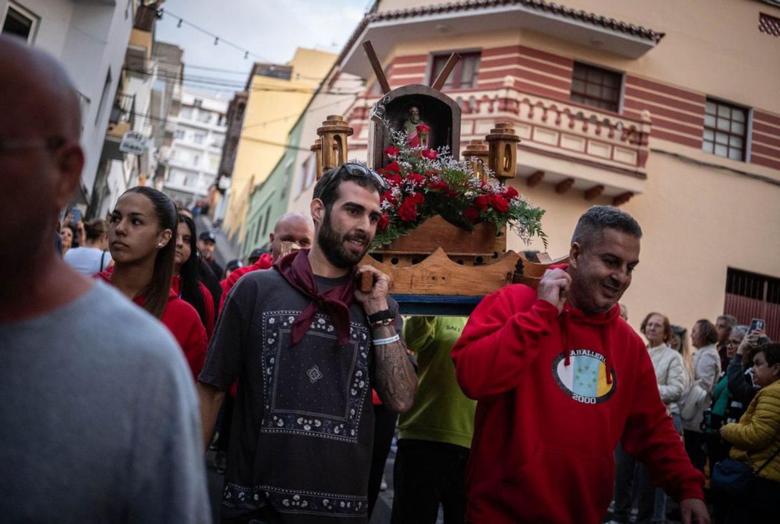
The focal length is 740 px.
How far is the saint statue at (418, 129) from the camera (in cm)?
457.0
